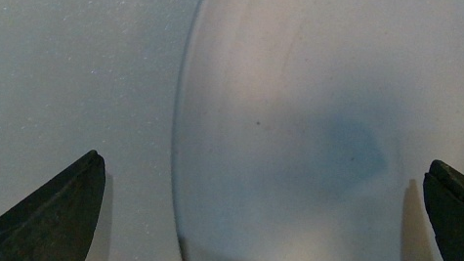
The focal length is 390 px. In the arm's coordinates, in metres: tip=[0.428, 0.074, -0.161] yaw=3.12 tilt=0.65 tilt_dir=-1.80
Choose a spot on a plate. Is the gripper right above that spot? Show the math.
Plate: pixel (362, 50)
Where the gripper would land: (258, 168)
Error right in the image ≈ 0.028 m
Error up in the image ≈ 0.033 m
Image right, in the arm's axes = (cos(yaw), sin(yaw)) = (cos(3.12), sin(3.12)) = (-1.000, 0.022)
Image up, in the arm's axes = (-sin(yaw), cos(yaw)) = (-0.022, -1.000)
Move = error right × image right + error up × image up = 0.028 × (-1.000, 0.022) + 0.033 × (-0.022, -1.000) = (-0.029, -0.032) m
New position = tip + move = (0.428, 0.074) + (-0.029, -0.032) = (0.399, 0.042) m
Distance to move = √((-0.029)² + (-0.032)²) = 0.043 m
Lined up (within 0.02 m)? 0.043 ≥ 0.02, so no
